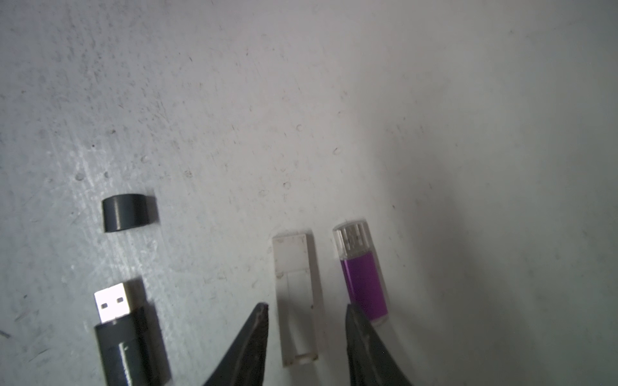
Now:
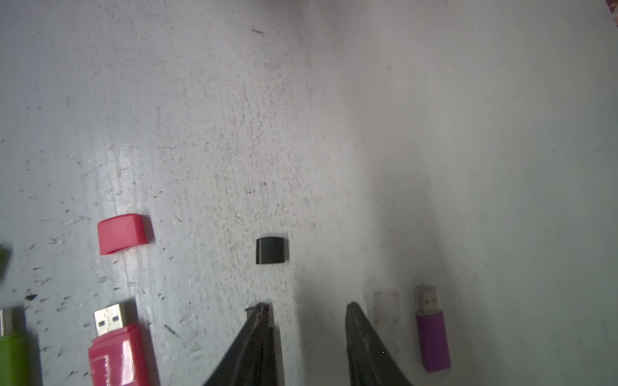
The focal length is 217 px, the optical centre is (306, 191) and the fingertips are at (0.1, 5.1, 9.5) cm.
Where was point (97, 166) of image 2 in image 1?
out of view
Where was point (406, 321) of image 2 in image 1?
[327, 268]
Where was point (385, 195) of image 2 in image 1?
[285, 120]
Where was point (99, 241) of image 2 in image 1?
out of view
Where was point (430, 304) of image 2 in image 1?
[353, 243]
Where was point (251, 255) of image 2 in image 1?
[105, 224]
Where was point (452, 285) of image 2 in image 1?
[386, 216]
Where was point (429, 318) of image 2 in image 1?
[356, 260]
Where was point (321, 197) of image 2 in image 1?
[196, 137]
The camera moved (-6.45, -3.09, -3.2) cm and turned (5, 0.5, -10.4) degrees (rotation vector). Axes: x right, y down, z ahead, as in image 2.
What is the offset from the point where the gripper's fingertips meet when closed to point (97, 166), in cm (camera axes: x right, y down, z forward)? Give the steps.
Match in image 1: out of view, so can't triangulate
Depth by eye ≈ 12.5 cm
Right of the camera ≈ -12.1 cm
Down from the camera ≈ -1.3 cm
Offset = (right, down, depth) - fingertips = (-12.1, -1.3, 12.5) - (0.1, 5.1, 9.5) = (-12.2, -6.4, 3.0) cm
Between the fingers? no
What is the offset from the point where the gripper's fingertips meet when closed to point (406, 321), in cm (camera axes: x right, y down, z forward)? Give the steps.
Match in image 1: (327, 268)
Lens distortion: small
With the camera's turn undone = (327, 268) rotated by (-5, -0.5, 10.4) degrees = (309, 292)
Parallax in x = 309 - 406 = -97 px
Pixels from centre = 309 - 306 = 3 px
Depth = (focal length · move right - pixels from centre · move ahead) / parallax = (217 · (-6.45) - 3 · (-3.2)) / (-97) = (-1399.65 - (-9.6)) / (-97) = -1390.05 / (-97) = 14.3 cm
Right of the camera ≈ 6.5 cm
Down from the camera ≈ 8.0 cm
Offset = (right, down, depth) - fingertips = (6.5, 8.0, 14.3) - (0.1, 5.1, 9.5) = (6.4, 2.9, 4.8) cm
Between the fingers? no
